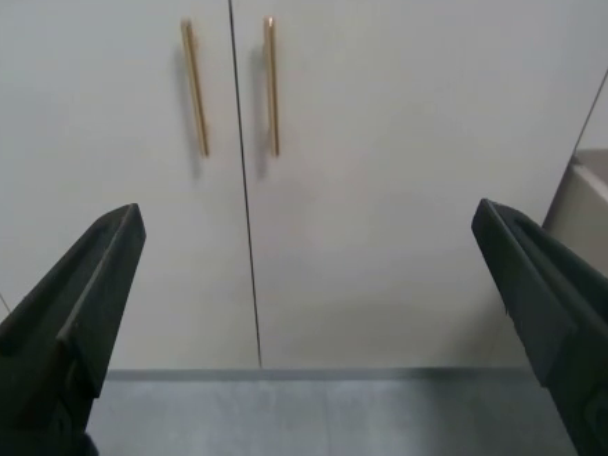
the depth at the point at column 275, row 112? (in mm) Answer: 480
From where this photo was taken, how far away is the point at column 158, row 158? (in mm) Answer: 535
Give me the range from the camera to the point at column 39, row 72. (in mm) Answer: 461
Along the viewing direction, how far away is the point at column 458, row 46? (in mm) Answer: 473
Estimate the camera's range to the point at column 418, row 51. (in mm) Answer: 474
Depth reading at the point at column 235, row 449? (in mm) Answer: 824
